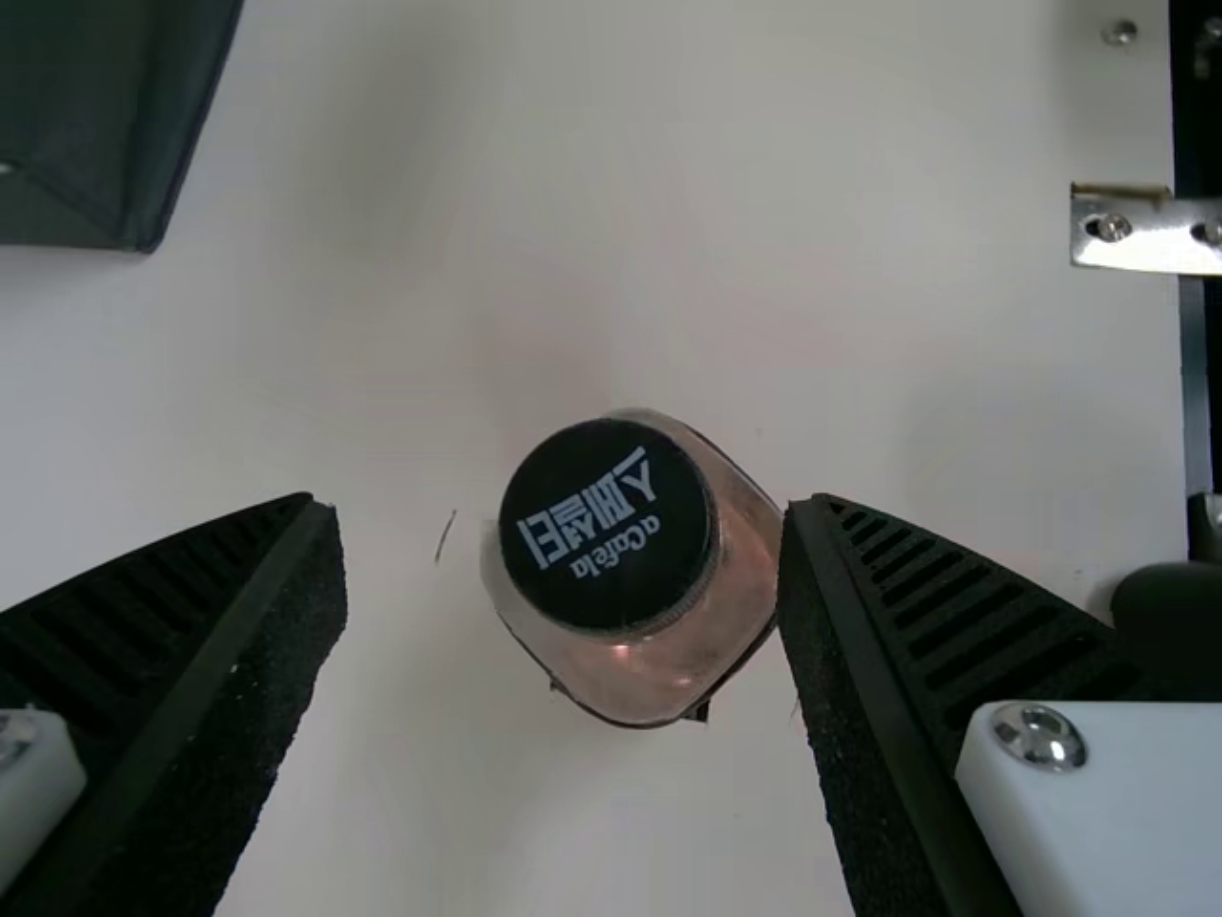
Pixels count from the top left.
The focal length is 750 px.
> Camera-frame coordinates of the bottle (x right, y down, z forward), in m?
(0.004, 0.021, 0.132)
